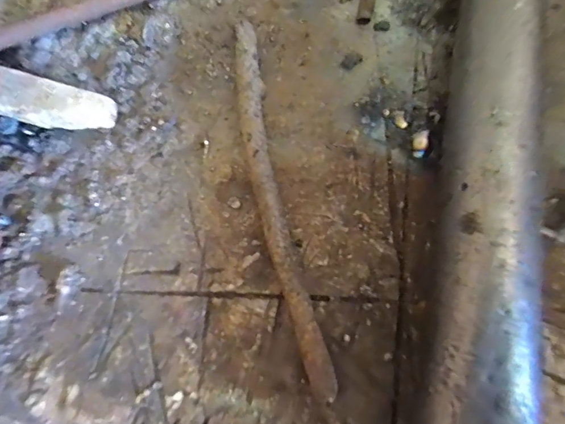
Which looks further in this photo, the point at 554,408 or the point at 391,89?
the point at 391,89

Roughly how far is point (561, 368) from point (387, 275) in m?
0.043

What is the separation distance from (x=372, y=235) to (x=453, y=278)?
24mm

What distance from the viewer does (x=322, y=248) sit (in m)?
0.104

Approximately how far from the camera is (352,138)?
0.114 metres

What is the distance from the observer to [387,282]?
102 millimetres

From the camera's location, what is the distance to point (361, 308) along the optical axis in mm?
100

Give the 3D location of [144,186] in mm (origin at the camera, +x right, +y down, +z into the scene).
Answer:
(-36, -7, 109)

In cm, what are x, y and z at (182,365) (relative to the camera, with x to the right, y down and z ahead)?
(-2.3, 3.5, 9.6)

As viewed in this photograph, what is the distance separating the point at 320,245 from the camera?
105 mm

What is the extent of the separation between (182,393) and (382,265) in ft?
0.180

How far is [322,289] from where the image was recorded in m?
0.101

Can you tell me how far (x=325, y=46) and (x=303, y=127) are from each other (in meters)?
0.027

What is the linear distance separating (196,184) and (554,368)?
9.5 centimetres

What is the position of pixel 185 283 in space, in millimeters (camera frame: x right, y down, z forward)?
(-24, 17, 102)

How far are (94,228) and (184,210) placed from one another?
23 mm

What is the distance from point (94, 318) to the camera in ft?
0.324

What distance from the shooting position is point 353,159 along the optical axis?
11.2cm

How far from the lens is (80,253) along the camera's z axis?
0.104 meters
